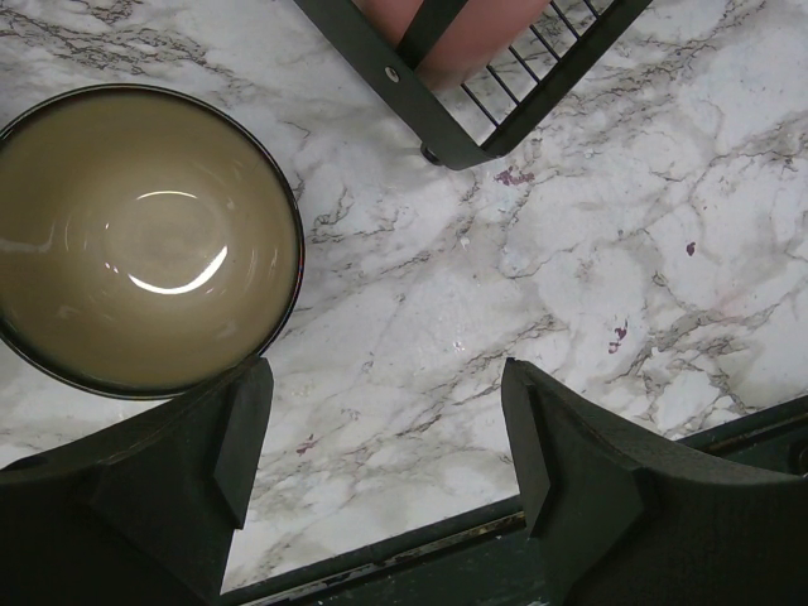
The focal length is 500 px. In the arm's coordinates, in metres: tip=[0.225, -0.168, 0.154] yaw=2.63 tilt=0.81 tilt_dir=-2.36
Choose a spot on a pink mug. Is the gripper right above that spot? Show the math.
Pink mug: at (486, 25)
Spot straight below the gripper: (329, 319)
Offset right in the image ≈ 0.050 m
Offset up in the image ≈ 0.123 m
Image right, in the arm's axes = (cos(yaw), sin(yaw)) = (cos(2.63), sin(2.63)) = (-0.872, 0.490)
Image up, in the arm's axes = (-sin(yaw), cos(yaw)) = (-0.490, -0.872)
Move = offset right * image right + offset up * image up = 0.050 * (-0.872, 0.490) + 0.123 * (-0.490, -0.872) = (-0.104, -0.083) m
New position = tip + move = (0.225, -0.168) + (-0.104, -0.083) = (0.121, -0.251) m
Distance to move = sqrt((-0.104)^2 + (-0.083)^2) = 0.133 m
Lined up (within 0.02 m)? 0.133 >= 0.02, so no
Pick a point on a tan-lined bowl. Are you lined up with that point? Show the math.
Tan-lined bowl: at (153, 230)
Spot straight below the gripper: (329, 319)
Offset right in the image ≈ -0.087 m
Offset up in the image ≈ 0.049 m
Image right, in the arm's axes = (cos(yaw), sin(yaw)) = (cos(2.63), sin(2.63)) = (-0.872, 0.490)
Image up, in the arm's axes = (-sin(yaw), cos(yaw)) = (-0.490, -0.872)
Move = offset right * image right + offset up * image up = -0.087 * (-0.872, 0.490) + 0.049 * (-0.490, -0.872) = (0.052, -0.085) m
New position = tip + move = (0.225, -0.168) + (0.052, -0.085) = (0.277, -0.253) m
Distance to move = sqrt(0.052^2 + (-0.085)^2) = 0.100 m
Lined up (within 0.02 m)? 0.100 >= 0.02, so no
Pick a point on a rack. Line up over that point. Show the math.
Rack: at (568, 32)
Spot straight below the gripper: (329, 319)
Offset right in the image ≈ 0.148 m
Offset up in the image ≈ 0.172 m
Image right, in the arm's axes = (cos(yaw), sin(yaw)) = (cos(2.63), sin(2.63)) = (-0.872, 0.490)
Image up, in the arm's axes = (-sin(yaw), cos(yaw)) = (-0.490, -0.872)
Move = offset right * image right + offset up * image up = 0.148 * (-0.872, 0.490) + 0.172 * (-0.490, -0.872) = (-0.213, -0.077) m
New position = tip + move = (0.225, -0.168) + (-0.213, -0.077) = (0.012, -0.245) m
Distance to move = sqrt((-0.213)^2 + (-0.077)^2) = 0.226 m
Lined up before the move (within 0.02 m)? 0.226 >= 0.02, so no
